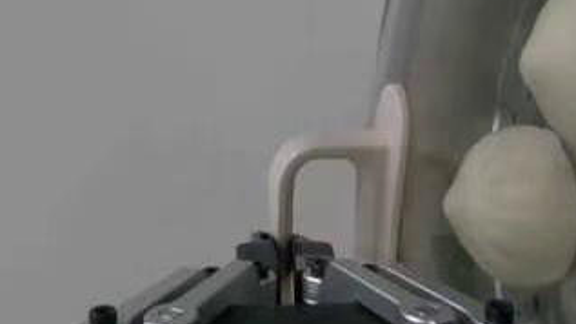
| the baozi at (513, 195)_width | 6.0 cm. |
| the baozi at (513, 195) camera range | 26.5 cm. |
